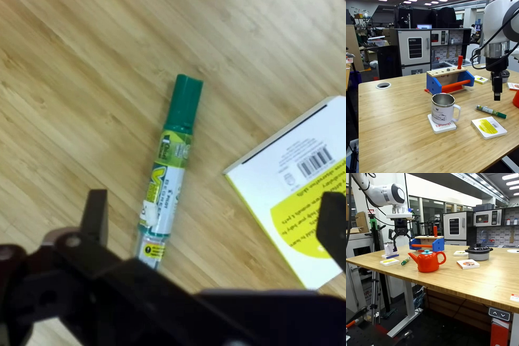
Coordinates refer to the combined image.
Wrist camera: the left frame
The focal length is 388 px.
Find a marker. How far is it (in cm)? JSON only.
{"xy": [171, 168], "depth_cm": 24.1}
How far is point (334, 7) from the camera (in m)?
0.255
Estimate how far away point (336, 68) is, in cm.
25.9
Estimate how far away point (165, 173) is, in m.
0.241
